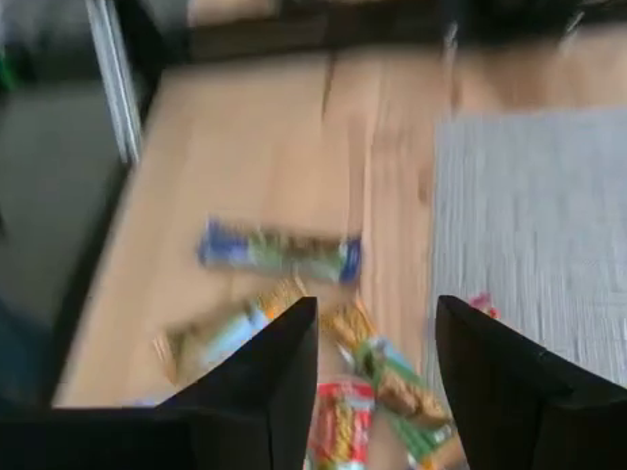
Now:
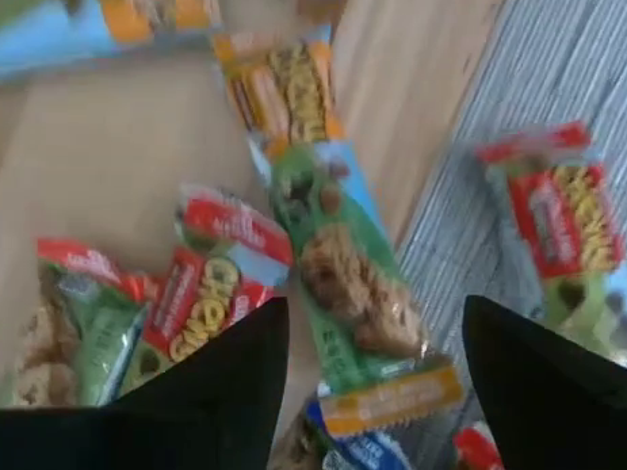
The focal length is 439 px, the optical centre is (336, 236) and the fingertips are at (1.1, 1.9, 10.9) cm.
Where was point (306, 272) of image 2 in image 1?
[383, 398]
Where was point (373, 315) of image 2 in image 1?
[420, 408]
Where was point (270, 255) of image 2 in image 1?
[363, 395]
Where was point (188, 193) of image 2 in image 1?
[319, 381]
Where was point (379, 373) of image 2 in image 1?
[435, 440]
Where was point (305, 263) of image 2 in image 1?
[381, 393]
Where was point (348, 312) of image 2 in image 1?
[409, 411]
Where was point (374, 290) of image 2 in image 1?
[416, 396]
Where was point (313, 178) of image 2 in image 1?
[371, 354]
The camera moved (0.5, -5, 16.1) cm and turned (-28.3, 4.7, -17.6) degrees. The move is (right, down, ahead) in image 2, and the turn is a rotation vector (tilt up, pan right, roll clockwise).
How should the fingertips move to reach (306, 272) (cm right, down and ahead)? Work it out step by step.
In image 1: (383, 398)
Lens distortion: small
Without the rotation = (383, 398) rotated by (28.3, -4.7, 17.6) degrees = (329, 178)
Disparity in y = 178 - 272 = -94 px
Pixels from centre = 178 - 236 = -58 px
Depth = (focal length * move down - pixels from centre * move ahead) / disparity = (439 * (-5) - (-58) * 16.1) / (-94) = (-2195 - (-933.8)) / (-94) = -1261.2 / (-94) = 13.4 cm
Right of the camera = (x - centre x) * depth / focal length = (306 - 336) * 13.4 / 439 = -0.9 cm
Down from the camera = (y - centre y) * depth / focal length = (272 - 236) * 13.4 / 439 = 1.1 cm
From the fingertips = (right, down, depth) - fingertips = (-0.9, 1.1, 13.4) - (1.1, 1.9, 10.9) = (-2.0, -0.8, 2.5) cm
Between the fingers? no
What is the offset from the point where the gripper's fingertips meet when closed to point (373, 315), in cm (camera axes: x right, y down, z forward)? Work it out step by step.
In image 1: (420, 408)
Lens distortion: small
Without the rotation = (420, 408) rotated by (28.3, -4.7, 17.6) degrees = (359, 196)
Disparity in y = 196 - 315 = -119 px
Pixels from centre = 196 - 236 = -40 px
Depth = (focal length * move down - pixels from centre * move ahead) / disparity = (439 * (-5) - (-40) * 16.1) / (-119) = (-2195 - (-644)) / (-119) = -1551 / (-119) = 13.0 cm
Right of the camera = (x - centre x) * depth / focal length = (373 - 336) * 13.0 / 439 = 1.1 cm
Down from the camera = (y - centre y) * depth / focal length = (315 - 236) * 13.0 / 439 = 2.3 cm
From the fingertips = (right, down, depth) - fingertips = (1.1, 2.3, 13.0) - (1.1, 1.9, 10.9) = (0.0, 0.4, 2.1) cm
Between the fingers? no
